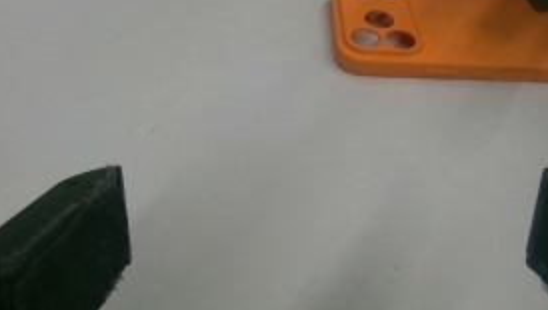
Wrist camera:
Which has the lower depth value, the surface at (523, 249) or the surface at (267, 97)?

The surface at (523, 249)

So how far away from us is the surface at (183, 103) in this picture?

9 inches

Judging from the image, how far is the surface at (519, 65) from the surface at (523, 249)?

4 inches

